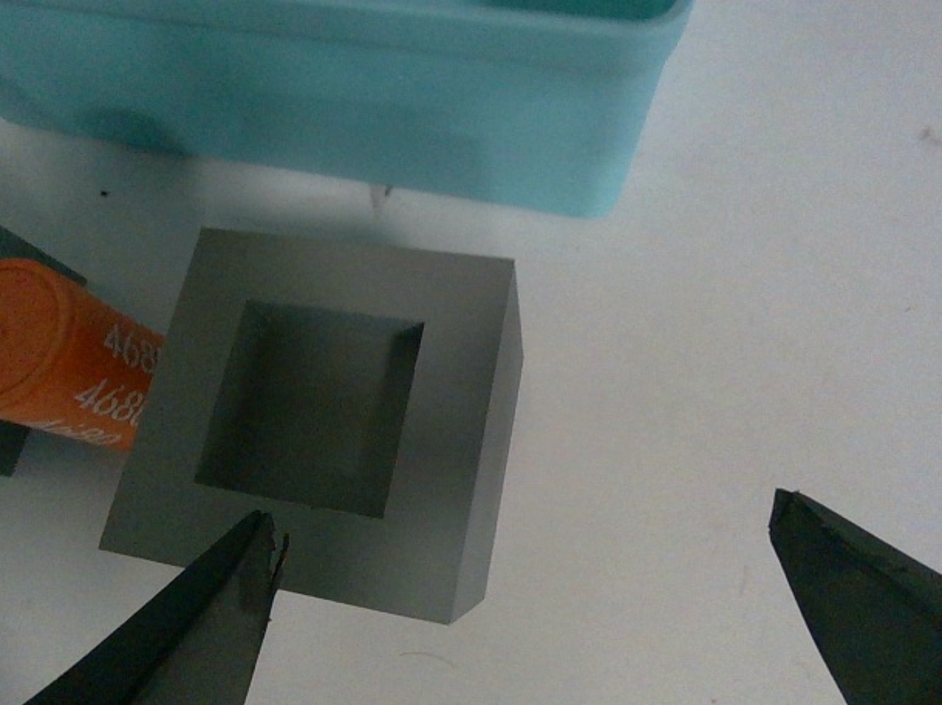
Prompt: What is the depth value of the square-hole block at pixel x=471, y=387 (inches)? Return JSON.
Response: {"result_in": 6.0}

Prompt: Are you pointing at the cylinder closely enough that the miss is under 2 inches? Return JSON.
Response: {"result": false}

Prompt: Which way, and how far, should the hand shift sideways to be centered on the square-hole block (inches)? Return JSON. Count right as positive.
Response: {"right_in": -0.1}

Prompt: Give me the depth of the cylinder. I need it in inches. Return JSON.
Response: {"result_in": 6.7}

